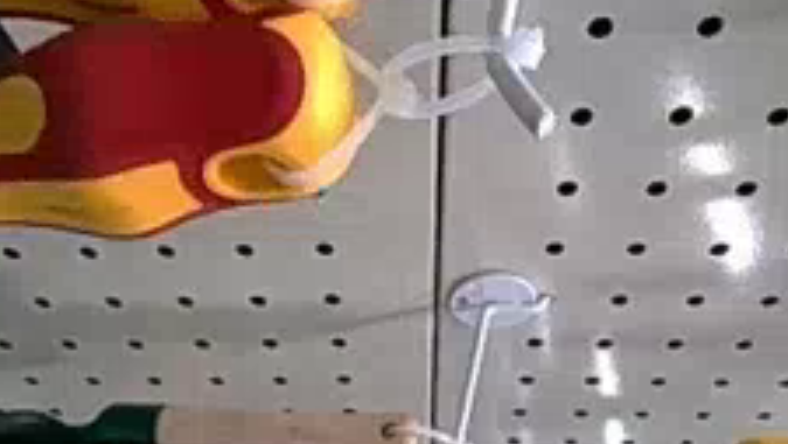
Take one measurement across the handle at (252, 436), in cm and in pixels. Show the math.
Real size ≈ 8.6 cm
Edges: (158, 435), (411, 440)
Size in pixels = √((411 - 158)² + (440 - 435)²) = 253 px
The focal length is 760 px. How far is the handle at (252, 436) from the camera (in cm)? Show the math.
Distance from the camera = focal length × real size / size in pixels = 760 × 8.6 / 253 = 25.8 cm
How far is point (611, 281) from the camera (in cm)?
28.5
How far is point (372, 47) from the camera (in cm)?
20.8
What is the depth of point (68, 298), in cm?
30.0
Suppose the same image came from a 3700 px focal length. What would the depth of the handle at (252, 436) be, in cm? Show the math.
Distance from the camera = focal length × real size / size in pixels = 3700 × 8.6 / 253 = 125.8 cm
